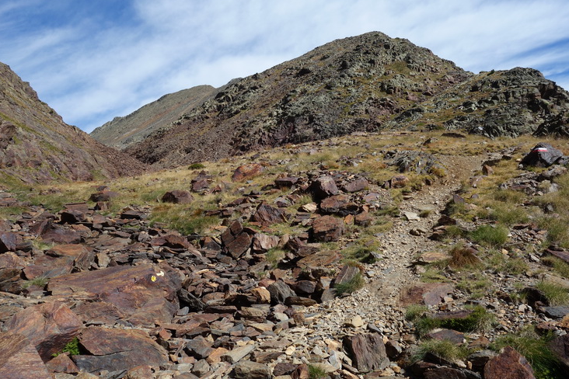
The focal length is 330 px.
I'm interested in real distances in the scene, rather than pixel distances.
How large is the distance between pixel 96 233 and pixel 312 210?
29.0 feet

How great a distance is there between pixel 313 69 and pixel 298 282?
5878 centimetres

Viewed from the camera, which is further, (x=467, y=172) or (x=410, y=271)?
(x=467, y=172)

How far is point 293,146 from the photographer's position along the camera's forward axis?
106 feet

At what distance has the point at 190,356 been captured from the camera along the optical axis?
625 centimetres

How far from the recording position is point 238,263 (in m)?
11.5

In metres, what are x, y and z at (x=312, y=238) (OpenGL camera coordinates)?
(1.08, -1.83, -12.32)

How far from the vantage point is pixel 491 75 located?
4562 centimetres

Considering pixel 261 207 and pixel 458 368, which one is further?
pixel 261 207

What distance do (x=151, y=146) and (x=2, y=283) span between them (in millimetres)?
60331

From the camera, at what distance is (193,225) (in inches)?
561

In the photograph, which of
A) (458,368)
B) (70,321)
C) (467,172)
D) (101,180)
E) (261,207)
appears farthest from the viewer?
(101,180)

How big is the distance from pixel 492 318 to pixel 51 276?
34.6 ft

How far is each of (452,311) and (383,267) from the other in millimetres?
2845

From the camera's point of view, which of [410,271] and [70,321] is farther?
[410,271]

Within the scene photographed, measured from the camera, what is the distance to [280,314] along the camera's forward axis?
26.0ft

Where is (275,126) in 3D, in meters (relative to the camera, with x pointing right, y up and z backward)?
(-1.36, 9.84, -50.25)

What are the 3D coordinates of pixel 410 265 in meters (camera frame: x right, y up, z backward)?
(3.63, -2.18, -9.34)

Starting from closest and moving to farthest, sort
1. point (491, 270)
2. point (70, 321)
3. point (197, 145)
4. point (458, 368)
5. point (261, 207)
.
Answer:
point (458, 368)
point (70, 321)
point (491, 270)
point (261, 207)
point (197, 145)

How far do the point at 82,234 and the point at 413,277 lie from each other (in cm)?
1190

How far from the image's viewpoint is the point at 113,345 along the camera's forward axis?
5.97 meters

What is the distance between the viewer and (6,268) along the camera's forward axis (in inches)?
345

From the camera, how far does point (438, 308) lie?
22.8 feet
